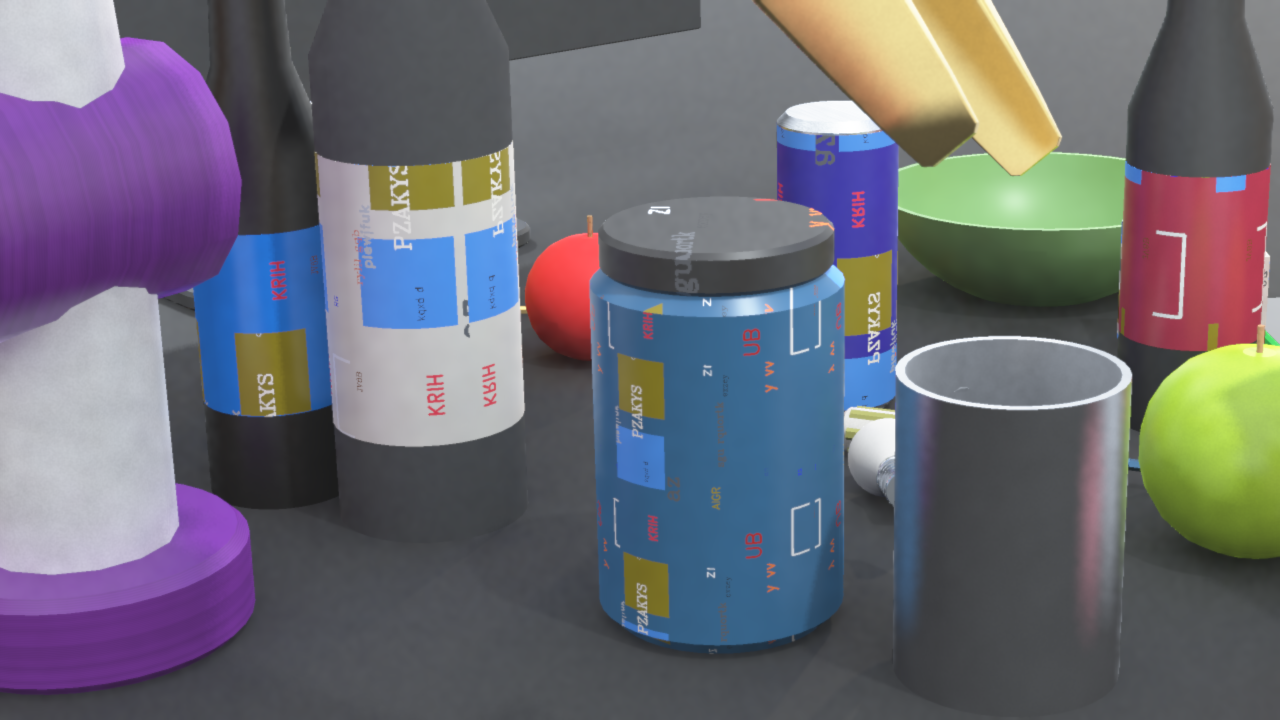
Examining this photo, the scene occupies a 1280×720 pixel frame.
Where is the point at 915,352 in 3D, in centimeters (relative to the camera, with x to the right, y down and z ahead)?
(9.2, -0.2, 75.5)

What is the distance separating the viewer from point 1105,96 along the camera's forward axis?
65.60 inches

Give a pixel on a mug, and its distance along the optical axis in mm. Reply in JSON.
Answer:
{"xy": [1009, 523], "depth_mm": 710}

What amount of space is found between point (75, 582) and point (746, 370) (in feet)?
0.78

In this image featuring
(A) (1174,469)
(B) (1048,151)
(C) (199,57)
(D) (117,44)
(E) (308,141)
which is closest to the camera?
(B) (1048,151)

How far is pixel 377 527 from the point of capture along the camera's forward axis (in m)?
0.89

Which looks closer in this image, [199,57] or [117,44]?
[117,44]

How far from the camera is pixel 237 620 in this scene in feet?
2.62

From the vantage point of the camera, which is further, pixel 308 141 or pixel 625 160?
pixel 625 160

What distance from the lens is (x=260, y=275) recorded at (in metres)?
0.89

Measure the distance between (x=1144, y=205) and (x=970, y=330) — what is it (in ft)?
0.62

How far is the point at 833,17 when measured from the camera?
484 mm

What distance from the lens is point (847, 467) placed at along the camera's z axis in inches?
37.39

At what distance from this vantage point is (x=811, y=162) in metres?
0.97

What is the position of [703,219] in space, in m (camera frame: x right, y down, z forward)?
(0.022, -0.048, 0.778)

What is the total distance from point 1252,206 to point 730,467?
0.31 metres

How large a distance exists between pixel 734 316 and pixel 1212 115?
292 millimetres

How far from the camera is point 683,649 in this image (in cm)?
78.2

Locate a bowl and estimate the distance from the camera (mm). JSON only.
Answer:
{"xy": [1017, 203], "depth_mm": 1258}
